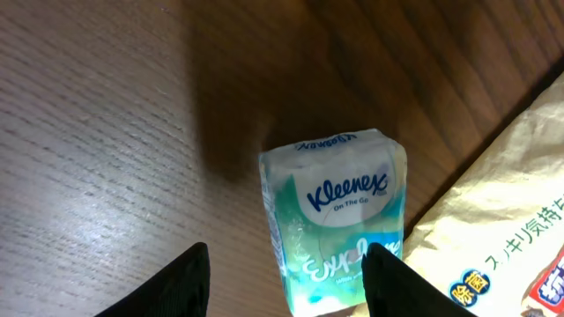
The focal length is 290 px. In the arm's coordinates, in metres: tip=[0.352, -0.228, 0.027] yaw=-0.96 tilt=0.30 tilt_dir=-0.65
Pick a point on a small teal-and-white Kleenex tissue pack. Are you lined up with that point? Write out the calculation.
Small teal-and-white Kleenex tissue pack: pixel (339, 219)
Spot straight below the gripper: (275, 246)
Gap right in the image ~ 0.022 m
Gap up in the image ~ 0.010 m
Image right, in the arm's axes = (cos(yaw), sin(yaw)) = (cos(-0.96), sin(-0.96)) = (0.574, -0.819)
Image up, in the arm's axes = (-sin(yaw), cos(yaw)) = (0.819, 0.574)
Move = gap right * image right + gap up * image up = 0.022 * (0.574, -0.819) + 0.010 * (0.819, 0.574) = (0.021, -0.012) m
Target = tip + move = (0.352, -0.228) + (0.021, -0.012) = (0.373, -0.240) m
Distance to move = sqrt(0.021**2 + (-0.012)**2) = 0.024 m
Lined up (within 0.02 m)? 0.024 >= 0.02, so no
